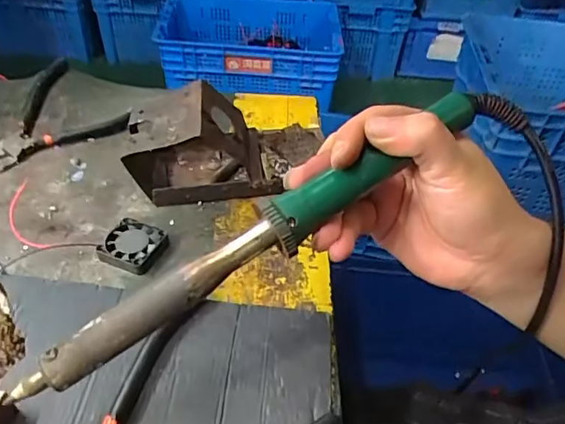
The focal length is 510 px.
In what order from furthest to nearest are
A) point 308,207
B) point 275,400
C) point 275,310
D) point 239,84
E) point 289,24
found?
point 289,24
point 239,84
point 275,310
point 275,400
point 308,207

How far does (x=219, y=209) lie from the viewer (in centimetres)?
43.5

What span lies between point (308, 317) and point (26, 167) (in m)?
0.28

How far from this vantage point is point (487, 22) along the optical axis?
114.4 cm

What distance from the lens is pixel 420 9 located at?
1.87 metres

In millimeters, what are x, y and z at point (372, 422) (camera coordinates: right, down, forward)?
(78, 183, 437)

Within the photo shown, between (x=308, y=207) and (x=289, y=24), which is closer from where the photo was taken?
(x=308, y=207)

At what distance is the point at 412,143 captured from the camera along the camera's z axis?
0.802 feet

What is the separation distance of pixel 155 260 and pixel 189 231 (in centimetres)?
4.1

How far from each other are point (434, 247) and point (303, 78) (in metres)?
1.39

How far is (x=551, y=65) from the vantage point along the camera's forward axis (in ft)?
3.81

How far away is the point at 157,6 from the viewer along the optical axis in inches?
69.96

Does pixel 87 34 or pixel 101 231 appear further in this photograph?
pixel 87 34

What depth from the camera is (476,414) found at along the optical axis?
444 mm

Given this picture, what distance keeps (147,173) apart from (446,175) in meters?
0.31

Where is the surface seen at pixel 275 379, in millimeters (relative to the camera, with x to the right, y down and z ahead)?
(-4, 104, 316)

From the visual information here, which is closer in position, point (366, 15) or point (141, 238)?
point (141, 238)

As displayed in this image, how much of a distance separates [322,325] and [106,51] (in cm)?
185.7

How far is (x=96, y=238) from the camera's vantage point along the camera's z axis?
0.40m

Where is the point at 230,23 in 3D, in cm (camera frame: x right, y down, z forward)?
(-18.2, -66.0, 179.9)

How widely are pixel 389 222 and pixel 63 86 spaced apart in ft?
1.28

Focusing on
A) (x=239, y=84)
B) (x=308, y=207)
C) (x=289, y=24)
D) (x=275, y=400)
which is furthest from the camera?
(x=289, y=24)

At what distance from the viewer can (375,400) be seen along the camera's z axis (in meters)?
0.46
